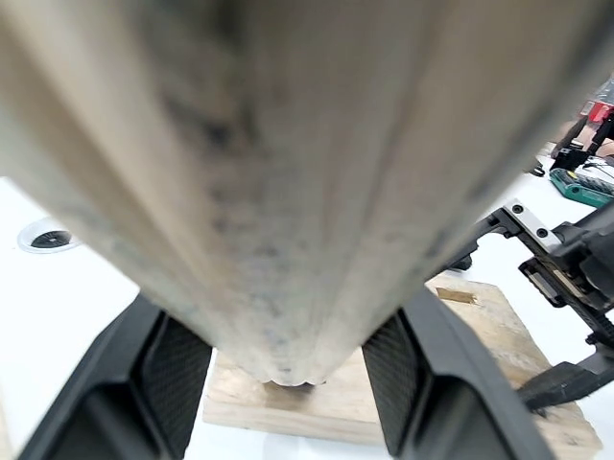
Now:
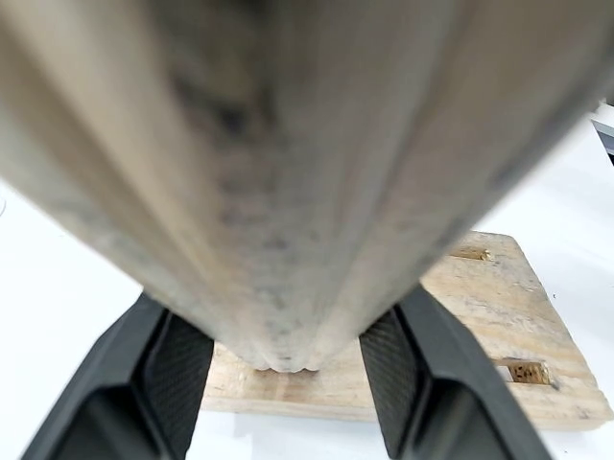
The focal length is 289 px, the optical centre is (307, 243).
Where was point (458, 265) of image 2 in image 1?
hidden
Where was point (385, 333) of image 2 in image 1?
on the gripper
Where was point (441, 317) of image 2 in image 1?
on the gripper
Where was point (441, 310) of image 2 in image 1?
on the gripper
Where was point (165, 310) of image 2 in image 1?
on the gripper
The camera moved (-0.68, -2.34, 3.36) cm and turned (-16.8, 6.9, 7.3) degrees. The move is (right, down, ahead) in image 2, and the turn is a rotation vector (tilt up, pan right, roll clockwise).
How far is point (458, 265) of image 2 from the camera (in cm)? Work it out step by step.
In image 1: hidden, so can't triangulate
Depth by eye: about 15.1 cm
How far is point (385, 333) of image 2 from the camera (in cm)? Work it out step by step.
In image 1: it moves with the camera, so can't triangulate
Depth by eye: about 6.8 cm
